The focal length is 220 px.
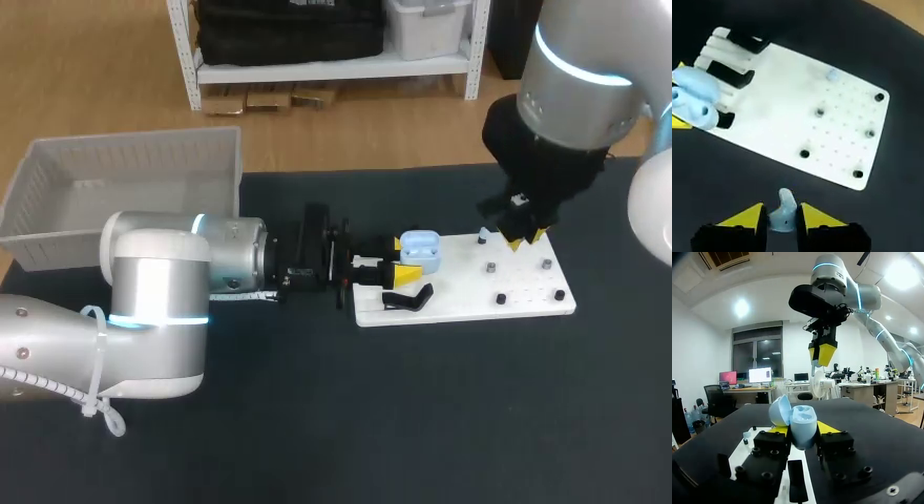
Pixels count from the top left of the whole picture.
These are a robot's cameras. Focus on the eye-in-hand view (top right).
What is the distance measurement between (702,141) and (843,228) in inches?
9.72

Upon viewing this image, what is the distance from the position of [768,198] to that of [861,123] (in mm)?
168

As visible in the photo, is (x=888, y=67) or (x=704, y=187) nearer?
(x=704, y=187)

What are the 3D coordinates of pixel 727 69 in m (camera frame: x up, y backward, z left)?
(0.076, -0.277, 0.094)

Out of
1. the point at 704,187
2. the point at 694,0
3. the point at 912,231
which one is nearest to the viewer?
the point at 704,187

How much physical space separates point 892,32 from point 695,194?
1.412 ft

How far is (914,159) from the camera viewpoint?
0.314m

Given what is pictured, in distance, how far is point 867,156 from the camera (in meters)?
0.300

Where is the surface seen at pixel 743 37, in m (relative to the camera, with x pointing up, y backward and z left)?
(0.128, -0.291, 0.077)

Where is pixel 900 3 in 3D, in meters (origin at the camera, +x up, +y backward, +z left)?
(0.930, -1.343, -0.788)

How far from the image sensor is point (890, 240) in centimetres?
28.3

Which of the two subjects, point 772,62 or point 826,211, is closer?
point 826,211

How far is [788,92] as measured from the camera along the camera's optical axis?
303mm

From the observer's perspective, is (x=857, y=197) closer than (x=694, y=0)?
Yes

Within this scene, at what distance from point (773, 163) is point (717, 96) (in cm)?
14.4

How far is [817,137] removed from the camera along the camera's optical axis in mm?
296

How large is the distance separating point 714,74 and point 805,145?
155 mm

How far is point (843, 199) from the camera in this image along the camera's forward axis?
0.288m

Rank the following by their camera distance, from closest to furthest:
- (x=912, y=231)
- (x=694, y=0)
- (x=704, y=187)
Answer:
(x=704, y=187) → (x=912, y=231) → (x=694, y=0)

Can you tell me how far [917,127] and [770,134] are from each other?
23.7cm

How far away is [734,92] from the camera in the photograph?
0.961ft

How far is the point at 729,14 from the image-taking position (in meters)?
0.325

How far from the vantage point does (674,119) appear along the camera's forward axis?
0.565 feet
